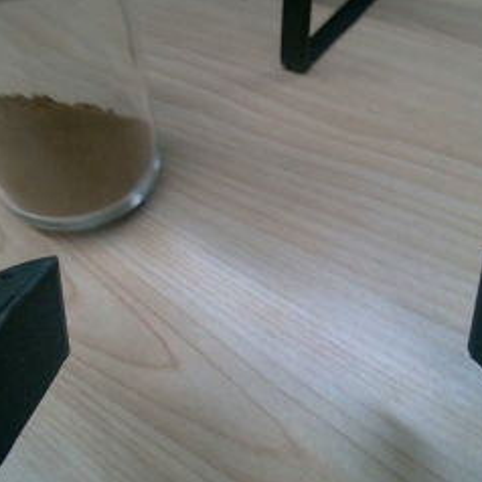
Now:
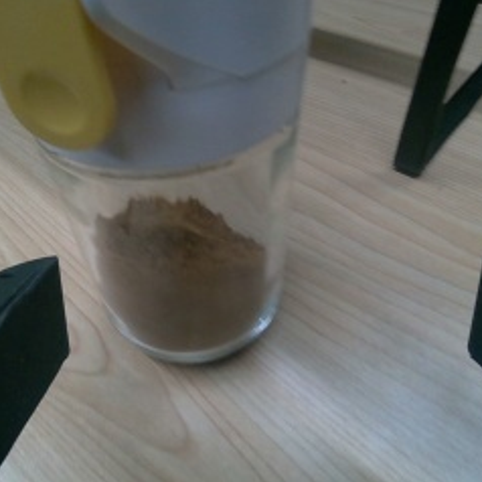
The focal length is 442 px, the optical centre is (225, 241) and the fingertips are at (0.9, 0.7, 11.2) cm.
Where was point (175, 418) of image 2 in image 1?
[63, 278]
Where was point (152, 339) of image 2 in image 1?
[32, 205]
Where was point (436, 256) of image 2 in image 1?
[316, 136]
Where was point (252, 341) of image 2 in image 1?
[133, 209]
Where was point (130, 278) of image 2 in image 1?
[1, 137]
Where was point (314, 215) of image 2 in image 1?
[202, 110]
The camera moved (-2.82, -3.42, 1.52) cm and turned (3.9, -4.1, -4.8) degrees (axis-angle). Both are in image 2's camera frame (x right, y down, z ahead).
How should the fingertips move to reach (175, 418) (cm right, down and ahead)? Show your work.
In image 1: (63, 278)
Lens distortion: small
Corrected for the turn = (63, 278) rotated by (-3.9, 4.1, 4.8) degrees = (93, 295)
Shift in y = 295 - 418 = -123 px
Pixels from centre = 295 - 241 = 54 px
Depth = (focal length · move down - pixels from centre · move ahead) / shift = (442 · (-3.42) - 54 · 1.52) / (-123) = (-1511.64 - 82.08) / (-123) = -1593.72 / (-123) = 13.0 cm
Right of the camera = (x - centre x) · depth / focal length = (175 - 225) · 13.0 / 442 = -1.5 cm
Down from the camera = (y - centre y) · depth / focal length = (418 - 241) · 13.0 / 442 = 5.2 cm
Offset = (right, down, depth) - fingertips = (-1.5, 5.2, 13.0) - (0.9, 0.7, 11.2) = (-2.4, 4.5, 1.8) cm
Between the fingers? no
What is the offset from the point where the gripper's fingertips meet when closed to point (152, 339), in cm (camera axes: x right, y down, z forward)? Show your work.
In image 1: (32, 205)
Lens distortion: small
Corrected for the turn = (32, 205) rotated by (-3.9, 4.1, 4.8) degrees = (72, 222)
Shift in y = 222 - 339 = -117 px
Pixels from centre = 222 - 241 = -19 px
Depth = (focal length · move down - pixels from centre · move ahead) / shift = (442 · (-3.42) - (-19) · 1.52) / (-117) = (-1511.64 - (-28.88)) / (-117) = -1482.76 / (-117) = 12.7 cm
Right of the camera = (x - centre x) · depth / focal length = (152 - 225) · 12.7 / 442 = -2.1 cm
Down from the camera = (y - centre y) · depth / focal length = (339 - 241) · 12.7 / 442 = 2.8 cm
Offset = (right, down, depth) - fingertips = (-2.1, 2.8, 12.7) - (0.9, 0.7, 11.2) = (-3.0, 2.1, 1.5) cm
Between the fingers? no
